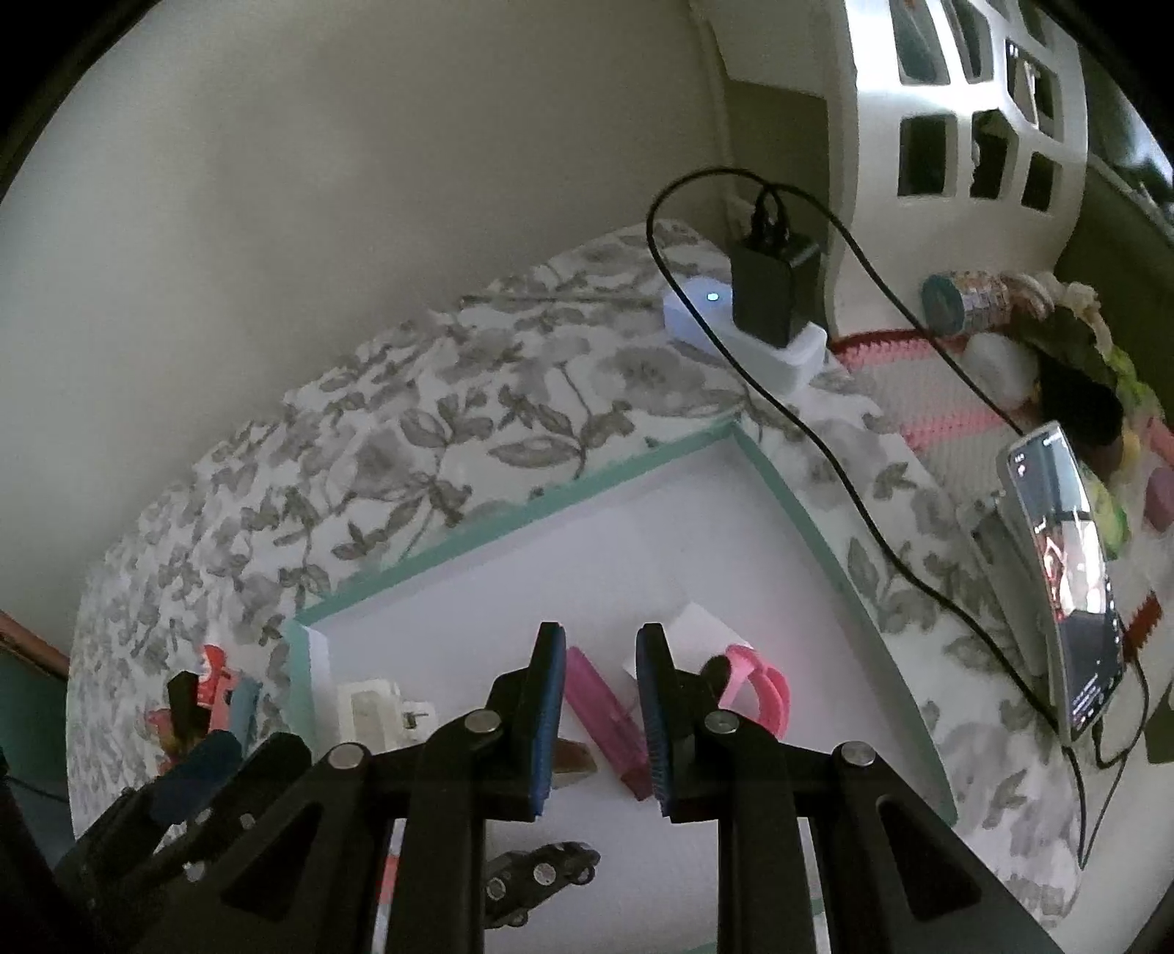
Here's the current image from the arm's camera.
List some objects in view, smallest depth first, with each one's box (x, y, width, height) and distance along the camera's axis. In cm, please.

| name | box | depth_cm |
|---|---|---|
| black toy car | [484, 842, 116, 87] | 13.9 |
| pink scissors | [718, 644, 72, 95] | 15.8 |
| pink marker | [564, 647, 89, 154] | 18.2 |
| white plastic part | [338, 680, 99, 74] | 19.4 |
| black power adapter | [729, 189, 91, 159] | 20.2 |
| white tray | [291, 440, 661, 514] | 23.1 |
| white plastic part | [663, 277, 164, 121] | 25.4 |

